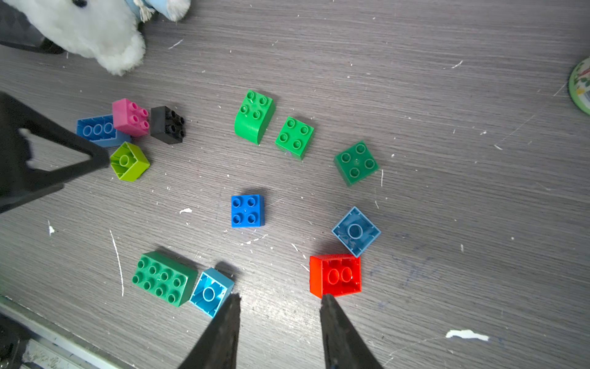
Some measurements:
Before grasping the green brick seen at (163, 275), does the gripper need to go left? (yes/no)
yes
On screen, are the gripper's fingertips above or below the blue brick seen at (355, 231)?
below
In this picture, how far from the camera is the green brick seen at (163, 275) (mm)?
225
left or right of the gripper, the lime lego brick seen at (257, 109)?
left
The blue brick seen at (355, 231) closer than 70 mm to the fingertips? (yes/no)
no
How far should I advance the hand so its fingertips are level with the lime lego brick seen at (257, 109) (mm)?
174
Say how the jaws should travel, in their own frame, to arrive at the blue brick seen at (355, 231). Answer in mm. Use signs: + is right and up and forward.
65, -34, 93
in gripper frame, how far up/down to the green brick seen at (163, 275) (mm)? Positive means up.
-94
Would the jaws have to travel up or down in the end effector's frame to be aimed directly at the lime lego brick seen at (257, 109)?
up
